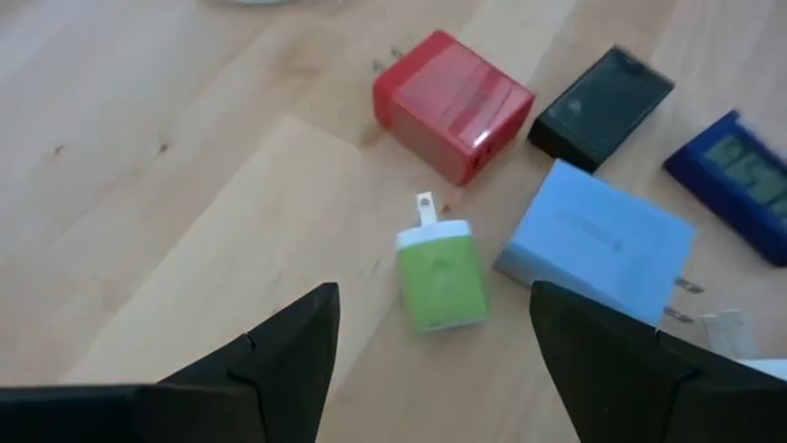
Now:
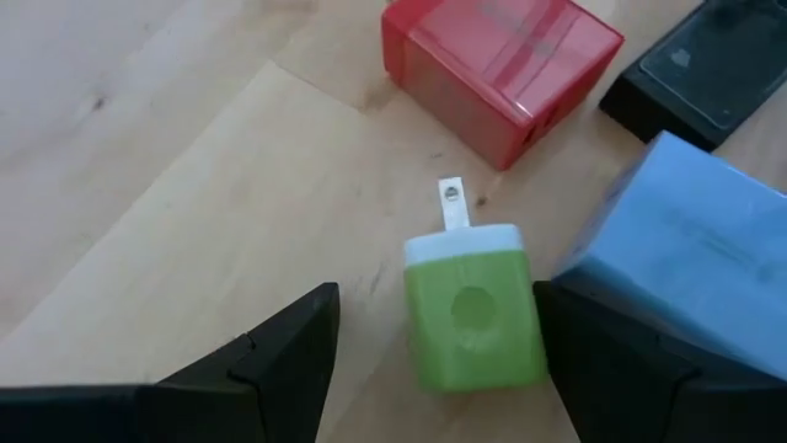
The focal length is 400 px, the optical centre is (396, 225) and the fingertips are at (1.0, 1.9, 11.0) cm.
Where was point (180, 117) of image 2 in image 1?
[224, 157]
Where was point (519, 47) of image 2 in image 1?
[466, 104]
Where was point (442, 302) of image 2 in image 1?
[422, 269]
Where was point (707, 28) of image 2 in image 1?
[592, 86]
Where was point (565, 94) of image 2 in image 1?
[497, 133]
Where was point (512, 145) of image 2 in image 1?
[465, 169]
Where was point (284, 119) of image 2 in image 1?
[303, 157]
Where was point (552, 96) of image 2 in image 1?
[488, 135]
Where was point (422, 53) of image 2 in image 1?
[400, 109]
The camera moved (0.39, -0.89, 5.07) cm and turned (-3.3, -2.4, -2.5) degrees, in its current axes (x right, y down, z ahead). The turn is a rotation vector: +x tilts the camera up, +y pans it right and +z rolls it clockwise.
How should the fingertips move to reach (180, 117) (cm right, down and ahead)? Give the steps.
In image 1: (224, 157)
Lens distortion: small
Corrected for the turn = (224, 157) rotated by (3.3, 2.4, 2.5) degrees = (245, 127)
Parallax in x = 245 − 180 = 65 px
Pixels from centre = 245 − 396 = -151 px
Depth = (focal length × move right − pixels from centre × move ahead) ÷ parallax = (400 × 0.39 − (-151) × 5.07) ÷ 65 = (156 − (-765.57)) ÷ 65 = 921.57 ÷ 65 = 14.2 cm
Right of the camera = (x − centre x) × depth ÷ focal length = (180 − 396) × 14.2 ÷ 400 = -7.7 cm
Down from the camera = (y − centre y) × depth ÷ focal length = (117 − 225) × 14.2 ÷ 400 = -3.8 cm
Offset = (right, down, depth) − fingertips = (-7.7, -3.8, 14.2) − (1.0, 1.9, 11.0) = (-8.7, -5.7, 3.2) cm
Between the fingers? no
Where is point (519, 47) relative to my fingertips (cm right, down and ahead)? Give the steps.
In image 1: (466, 104)
Lens distortion: small
Corrected for the turn = (466, 104) rotated by (3.3, 2.4, 2.5) degrees = (491, 81)
Parallax in y = 81 − 47 = 34 px
Pixels from centre = 81 − 225 = -144 px
Depth = (focal length × move down − pixels from centre × move ahead) ÷ parallax = (400 × (-0.89) − (-144) × 5.07) ÷ 34 = (-356 − (-730.08)) ÷ 34 = 374.08 ÷ 34 = 11.0 cm
Right of the camera = (x − centre x) × depth ÷ focal length = (519 − 396) × 11.0 ÷ 400 = 3.4 cm
Down from the camera = (y − centre y) × depth ÷ focal length = (47 − 225) × 11.0 ÷ 400 = -4.9 cm
Offset = (right, down, depth) − fingertips = (3.4, -4.9, 11.0) − (1.0, 1.9, 11.0) = (2.4, -6.8, 0.0) cm
Between the fingers? no
